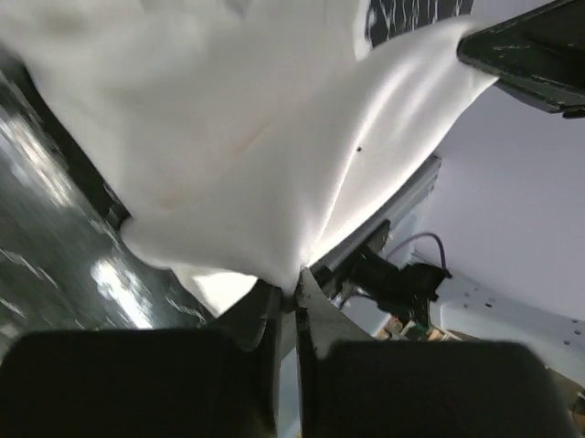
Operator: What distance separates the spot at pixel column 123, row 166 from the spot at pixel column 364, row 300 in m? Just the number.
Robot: 0.641
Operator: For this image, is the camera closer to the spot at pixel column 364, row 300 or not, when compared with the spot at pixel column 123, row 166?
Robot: no
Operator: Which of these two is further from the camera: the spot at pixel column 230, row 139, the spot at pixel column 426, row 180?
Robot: spot at pixel column 426, row 180
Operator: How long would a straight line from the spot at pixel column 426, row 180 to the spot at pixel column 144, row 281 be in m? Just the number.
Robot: 0.599
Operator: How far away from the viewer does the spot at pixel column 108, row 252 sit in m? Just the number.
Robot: 0.229
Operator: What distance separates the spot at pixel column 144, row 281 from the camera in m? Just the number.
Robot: 0.265
